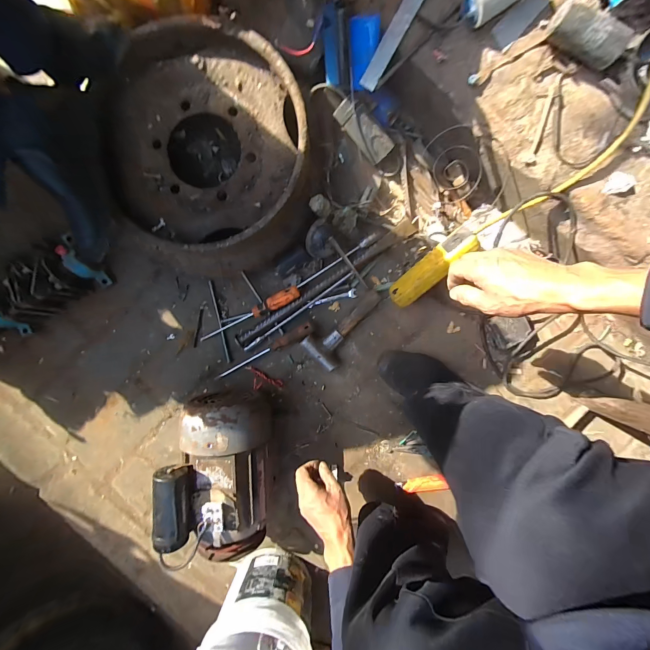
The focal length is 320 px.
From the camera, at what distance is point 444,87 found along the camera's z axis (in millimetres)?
550

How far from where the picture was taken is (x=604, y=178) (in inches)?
21.35

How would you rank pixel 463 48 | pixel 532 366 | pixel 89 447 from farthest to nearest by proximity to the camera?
pixel 89 447 > pixel 532 366 > pixel 463 48

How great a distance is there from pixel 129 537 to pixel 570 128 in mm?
1303

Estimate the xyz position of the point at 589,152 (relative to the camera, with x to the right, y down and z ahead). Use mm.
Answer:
(441, -287, 531)

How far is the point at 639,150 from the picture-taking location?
20.66 inches

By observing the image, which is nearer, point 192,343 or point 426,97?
point 426,97

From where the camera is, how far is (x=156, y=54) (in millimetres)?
567

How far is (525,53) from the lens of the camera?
51.0 centimetres

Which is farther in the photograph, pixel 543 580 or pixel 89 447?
pixel 89 447

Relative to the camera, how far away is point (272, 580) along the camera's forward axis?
2.206 feet

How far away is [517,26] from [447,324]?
0.518 metres

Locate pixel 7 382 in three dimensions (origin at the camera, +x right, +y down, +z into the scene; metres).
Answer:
(-0.838, 0.153, 0.832)

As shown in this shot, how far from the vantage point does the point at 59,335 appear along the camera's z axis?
0.751 meters

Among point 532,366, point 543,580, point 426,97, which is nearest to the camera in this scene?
point 543,580

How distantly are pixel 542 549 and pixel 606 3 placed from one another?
30.11 inches

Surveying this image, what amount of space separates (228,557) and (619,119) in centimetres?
101.7

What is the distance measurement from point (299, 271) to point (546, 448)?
1.819ft

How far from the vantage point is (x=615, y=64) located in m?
0.489

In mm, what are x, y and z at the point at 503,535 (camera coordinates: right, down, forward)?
(122, 144, 218)

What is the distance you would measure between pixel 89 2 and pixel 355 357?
783 millimetres

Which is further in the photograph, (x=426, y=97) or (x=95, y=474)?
(x=95, y=474)

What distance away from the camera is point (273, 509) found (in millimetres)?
727
